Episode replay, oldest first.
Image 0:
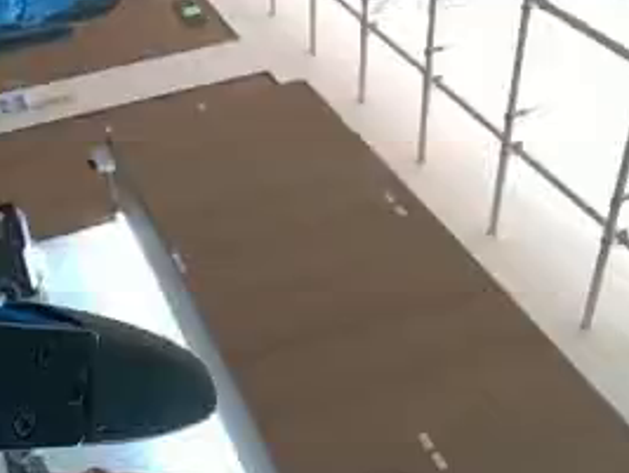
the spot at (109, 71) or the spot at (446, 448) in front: the spot at (446, 448)
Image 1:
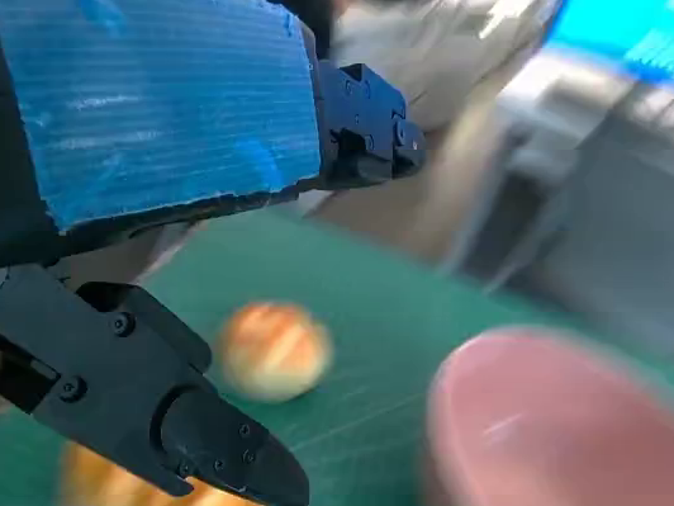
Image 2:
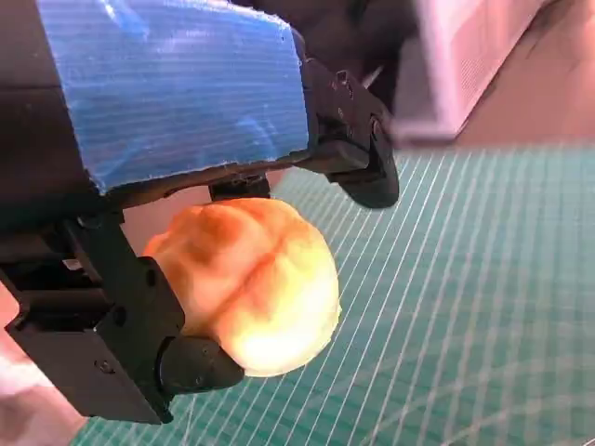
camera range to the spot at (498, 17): 1.47m
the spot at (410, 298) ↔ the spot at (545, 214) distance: 0.10m
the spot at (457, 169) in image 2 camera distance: 0.29m
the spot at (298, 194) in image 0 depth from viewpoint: 3.30m
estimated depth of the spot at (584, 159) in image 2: 0.25m
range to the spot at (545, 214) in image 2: 0.23m
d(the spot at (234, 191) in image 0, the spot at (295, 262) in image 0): 0.43m
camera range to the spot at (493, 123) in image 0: 3.68m
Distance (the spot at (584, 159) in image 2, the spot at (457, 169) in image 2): 0.08m
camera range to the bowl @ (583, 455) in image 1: 0.34m
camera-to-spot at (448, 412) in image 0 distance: 2.58m
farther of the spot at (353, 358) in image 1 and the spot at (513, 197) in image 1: the spot at (513, 197) in image 1
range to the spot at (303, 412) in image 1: 0.35m
